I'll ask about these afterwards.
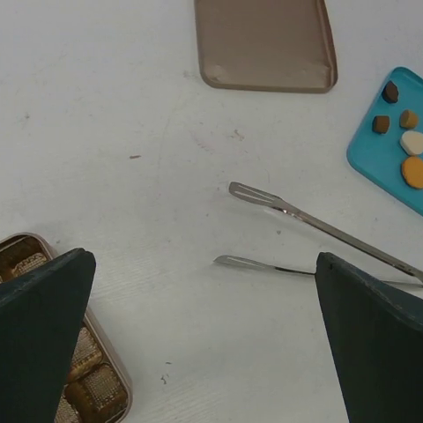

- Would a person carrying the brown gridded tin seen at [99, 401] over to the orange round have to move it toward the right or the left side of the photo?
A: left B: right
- B
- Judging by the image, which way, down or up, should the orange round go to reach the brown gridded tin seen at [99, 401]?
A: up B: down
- B
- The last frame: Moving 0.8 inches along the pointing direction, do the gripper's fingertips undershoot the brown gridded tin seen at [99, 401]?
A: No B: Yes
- A
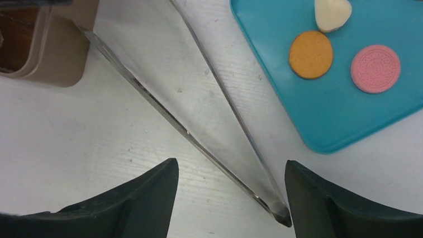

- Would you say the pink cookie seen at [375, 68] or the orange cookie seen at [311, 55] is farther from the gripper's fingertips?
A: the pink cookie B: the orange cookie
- A
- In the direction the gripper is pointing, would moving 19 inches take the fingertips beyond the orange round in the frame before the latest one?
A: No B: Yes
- B
